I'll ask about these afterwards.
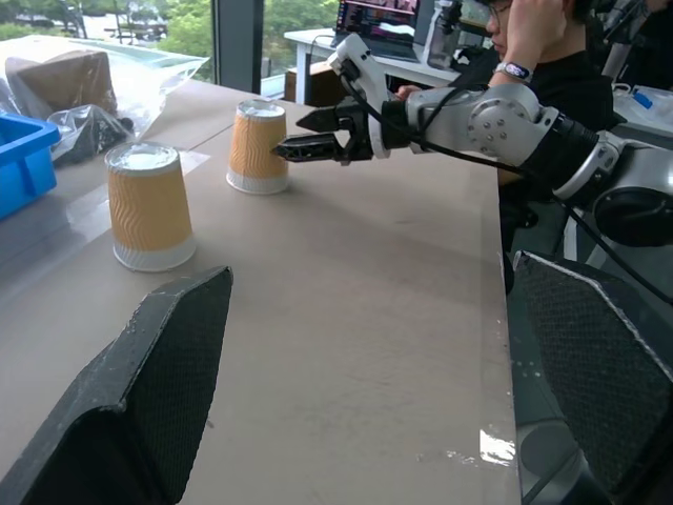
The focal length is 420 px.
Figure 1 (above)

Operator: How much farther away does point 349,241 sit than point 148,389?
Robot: Approximately 34.4 centimetres.
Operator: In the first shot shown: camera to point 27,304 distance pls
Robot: I'd estimate 28.8 centimetres.
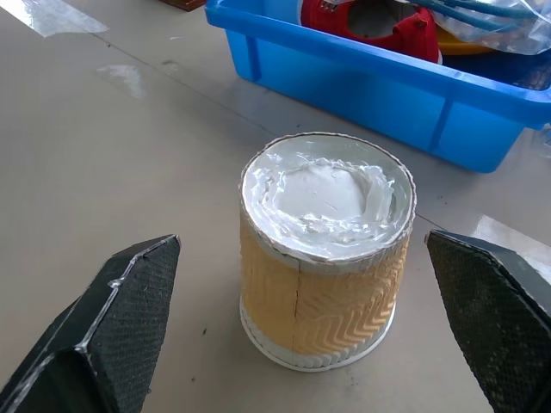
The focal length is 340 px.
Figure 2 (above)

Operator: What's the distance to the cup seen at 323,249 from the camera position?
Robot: About 10.2 centimetres.
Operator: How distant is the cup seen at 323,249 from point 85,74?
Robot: I get 33.1 centimetres.
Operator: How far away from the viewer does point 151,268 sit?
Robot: It's 8.1 centimetres away.
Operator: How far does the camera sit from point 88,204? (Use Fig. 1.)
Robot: It's about 40.0 centimetres away.
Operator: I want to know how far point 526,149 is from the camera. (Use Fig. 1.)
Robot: Close to 35.3 centimetres.
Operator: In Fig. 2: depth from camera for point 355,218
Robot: Depth: 10.9 centimetres.
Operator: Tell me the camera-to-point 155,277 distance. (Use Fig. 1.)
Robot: 32.9 centimetres or so.
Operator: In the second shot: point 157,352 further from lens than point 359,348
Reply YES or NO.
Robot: NO
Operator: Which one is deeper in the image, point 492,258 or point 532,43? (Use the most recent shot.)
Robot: Point 532,43, by depth.
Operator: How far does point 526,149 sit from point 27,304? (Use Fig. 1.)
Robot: About 40.3 centimetres.
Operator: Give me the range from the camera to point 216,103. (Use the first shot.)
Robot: It's about 65.1 centimetres away.
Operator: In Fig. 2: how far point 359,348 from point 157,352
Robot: approx 9.5 centimetres
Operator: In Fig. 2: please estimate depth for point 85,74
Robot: That's 32.6 centimetres.
